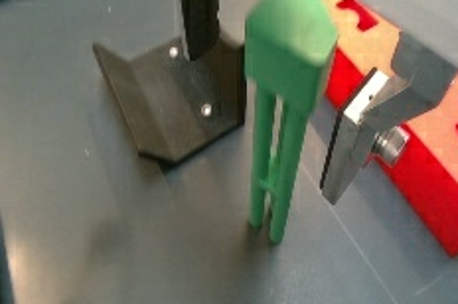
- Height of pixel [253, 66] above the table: 5.2in
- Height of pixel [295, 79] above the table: 5.4in
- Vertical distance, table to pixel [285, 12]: 5.9in
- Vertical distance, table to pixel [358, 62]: 1.9in
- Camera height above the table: 9.2in
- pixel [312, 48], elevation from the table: 5.8in
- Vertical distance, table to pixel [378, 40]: 1.9in
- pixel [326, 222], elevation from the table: 0.0in
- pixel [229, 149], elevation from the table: 0.0in
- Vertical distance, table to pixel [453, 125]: 1.9in
